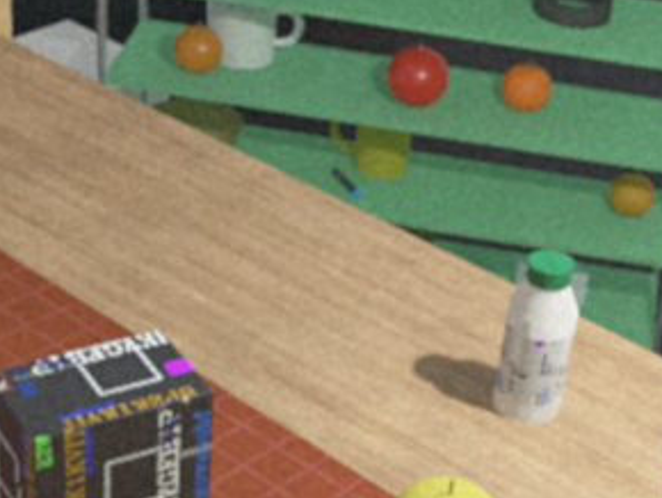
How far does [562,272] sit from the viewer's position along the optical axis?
3.427 feet

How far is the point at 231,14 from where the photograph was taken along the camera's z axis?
6.860 ft

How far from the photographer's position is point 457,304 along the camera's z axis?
121.5 cm

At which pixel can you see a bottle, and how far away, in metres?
[537,341], 1.060 metres

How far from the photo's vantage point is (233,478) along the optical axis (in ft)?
3.348
